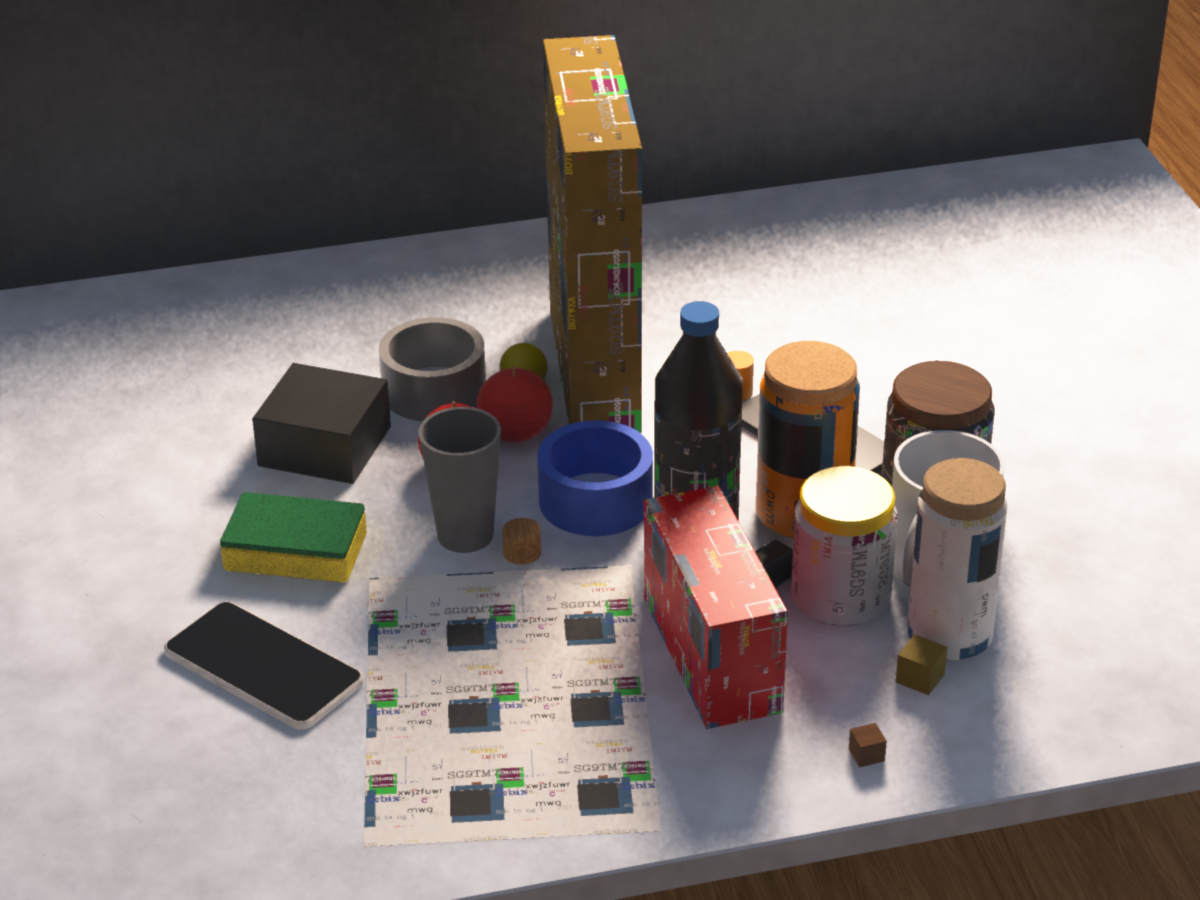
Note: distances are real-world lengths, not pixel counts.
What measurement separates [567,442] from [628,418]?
8.4 cm

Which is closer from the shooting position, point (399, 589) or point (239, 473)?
point (399, 589)

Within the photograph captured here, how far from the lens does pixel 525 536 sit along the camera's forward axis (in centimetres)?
194.9

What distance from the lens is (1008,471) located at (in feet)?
6.731

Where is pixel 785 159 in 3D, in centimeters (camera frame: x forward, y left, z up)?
(241.8, -18.5, 29.0)

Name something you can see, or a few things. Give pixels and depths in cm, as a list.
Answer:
- bottle [698,411]: 187.3 cm

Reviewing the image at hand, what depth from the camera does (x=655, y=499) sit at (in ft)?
6.106

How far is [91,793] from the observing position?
1754 millimetres

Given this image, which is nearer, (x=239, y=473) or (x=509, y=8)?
(x=239, y=473)

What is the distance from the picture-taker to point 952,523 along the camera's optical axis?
70.04 inches

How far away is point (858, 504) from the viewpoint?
1.847 m

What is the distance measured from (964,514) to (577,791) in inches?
13.63

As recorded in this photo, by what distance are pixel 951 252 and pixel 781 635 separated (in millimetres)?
684

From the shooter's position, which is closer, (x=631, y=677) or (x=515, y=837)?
(x=515, y=837)

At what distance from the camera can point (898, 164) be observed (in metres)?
2.454

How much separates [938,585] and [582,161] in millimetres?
442

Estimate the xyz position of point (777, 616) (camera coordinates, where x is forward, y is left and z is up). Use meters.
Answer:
(1.754, -0.128, -0.120)

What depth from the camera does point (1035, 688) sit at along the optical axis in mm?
1834
